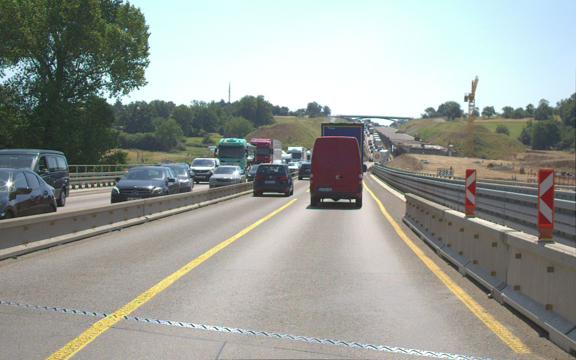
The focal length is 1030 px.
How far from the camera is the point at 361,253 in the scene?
1814cm

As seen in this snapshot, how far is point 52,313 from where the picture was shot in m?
10.3

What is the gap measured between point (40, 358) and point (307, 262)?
8.72 m

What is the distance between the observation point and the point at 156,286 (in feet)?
42.0

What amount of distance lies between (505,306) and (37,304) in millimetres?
5099

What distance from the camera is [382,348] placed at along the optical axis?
869cm

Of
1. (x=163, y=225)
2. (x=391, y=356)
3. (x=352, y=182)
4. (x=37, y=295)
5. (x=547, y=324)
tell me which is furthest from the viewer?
(x=352, y=182)

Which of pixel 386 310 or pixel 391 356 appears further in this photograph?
pixel 386 310

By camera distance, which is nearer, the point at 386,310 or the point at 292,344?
the point at 292,344

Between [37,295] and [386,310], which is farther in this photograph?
[37,295]

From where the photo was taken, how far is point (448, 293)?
41.4ft

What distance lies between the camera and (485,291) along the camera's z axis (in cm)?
1287

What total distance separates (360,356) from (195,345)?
4.64 feet

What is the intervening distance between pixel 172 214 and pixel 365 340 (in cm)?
2024

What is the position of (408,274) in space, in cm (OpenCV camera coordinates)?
(175, 140, 1473)

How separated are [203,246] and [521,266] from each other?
346 inches

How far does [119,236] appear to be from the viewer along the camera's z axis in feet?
68.6

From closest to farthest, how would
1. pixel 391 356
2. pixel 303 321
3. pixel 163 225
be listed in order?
pixel 391 356, pixel 303 321, pixel 163 225

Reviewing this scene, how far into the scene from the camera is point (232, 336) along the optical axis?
9.12m

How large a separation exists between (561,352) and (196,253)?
976cm

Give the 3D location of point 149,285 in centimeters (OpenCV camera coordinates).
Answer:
(-172, 137, 1299)

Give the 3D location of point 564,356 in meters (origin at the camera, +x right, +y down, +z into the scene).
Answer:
(2.28, 1.46, 8.42)

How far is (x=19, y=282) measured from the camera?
1301 centimetres
